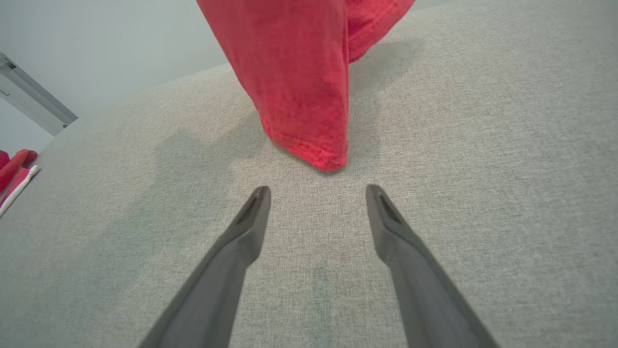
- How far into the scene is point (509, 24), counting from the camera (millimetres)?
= 253
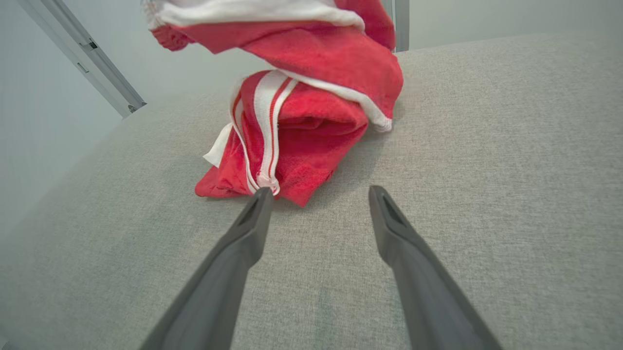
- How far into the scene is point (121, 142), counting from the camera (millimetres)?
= 430
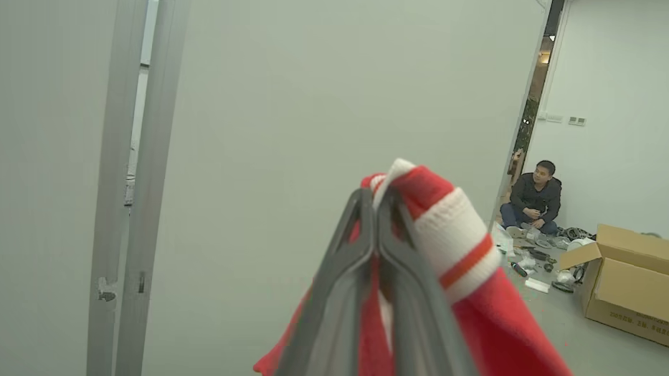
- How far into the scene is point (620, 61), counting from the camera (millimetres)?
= 2934
